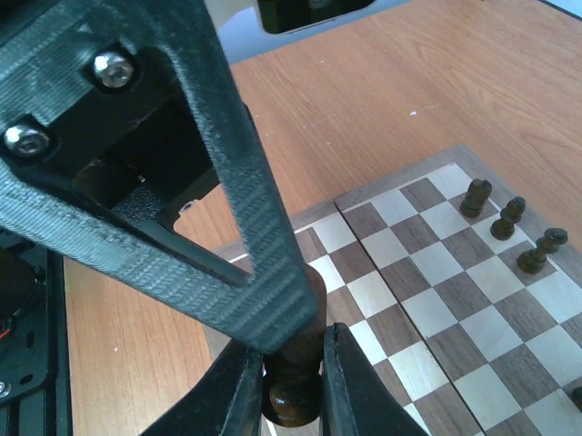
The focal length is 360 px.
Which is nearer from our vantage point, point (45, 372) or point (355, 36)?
point (45, 372)

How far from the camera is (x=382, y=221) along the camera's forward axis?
31.0 centimetres

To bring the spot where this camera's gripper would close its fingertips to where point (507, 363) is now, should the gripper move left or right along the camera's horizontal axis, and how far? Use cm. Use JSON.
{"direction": "right", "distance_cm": 14.4}

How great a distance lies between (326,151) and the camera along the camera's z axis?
39.9 cm

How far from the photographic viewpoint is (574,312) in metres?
0.248

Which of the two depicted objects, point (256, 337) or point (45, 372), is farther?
point (45, 372)

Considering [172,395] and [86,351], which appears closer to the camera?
[172,395]

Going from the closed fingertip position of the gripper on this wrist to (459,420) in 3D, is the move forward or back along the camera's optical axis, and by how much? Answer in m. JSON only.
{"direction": "forward", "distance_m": 0.126}

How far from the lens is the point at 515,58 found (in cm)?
44.6

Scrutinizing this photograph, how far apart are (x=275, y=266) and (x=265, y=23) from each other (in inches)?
3.57

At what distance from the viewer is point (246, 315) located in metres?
0.072

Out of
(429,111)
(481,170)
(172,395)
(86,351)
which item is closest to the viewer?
(172,395)

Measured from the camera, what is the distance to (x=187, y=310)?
0.234 ft

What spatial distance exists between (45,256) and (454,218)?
39.4cm

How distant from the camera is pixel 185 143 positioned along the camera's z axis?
0.424ft

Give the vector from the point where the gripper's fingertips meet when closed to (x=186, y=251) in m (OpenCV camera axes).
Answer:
(-0.036, -0.021, 0.023)

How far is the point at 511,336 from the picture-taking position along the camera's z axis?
0.245 m

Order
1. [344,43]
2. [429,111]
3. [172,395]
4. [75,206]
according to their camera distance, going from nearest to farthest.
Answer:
[75,206], [172,395], [429,111], [344,43]

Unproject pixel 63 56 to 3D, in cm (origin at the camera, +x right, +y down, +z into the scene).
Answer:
(-4.3, -3.0, 6.7)

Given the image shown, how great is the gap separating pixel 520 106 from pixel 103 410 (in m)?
0.507

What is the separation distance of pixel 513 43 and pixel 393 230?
35.6 cm

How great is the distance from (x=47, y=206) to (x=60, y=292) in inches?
13.19

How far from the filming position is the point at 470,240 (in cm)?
28.9

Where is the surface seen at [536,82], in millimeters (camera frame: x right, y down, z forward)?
(292, -159, 418)

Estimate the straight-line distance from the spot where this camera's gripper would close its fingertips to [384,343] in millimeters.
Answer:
181

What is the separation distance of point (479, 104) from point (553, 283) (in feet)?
0.772

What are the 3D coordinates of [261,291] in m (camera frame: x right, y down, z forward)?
(-0.006, 0.015, 0.072)
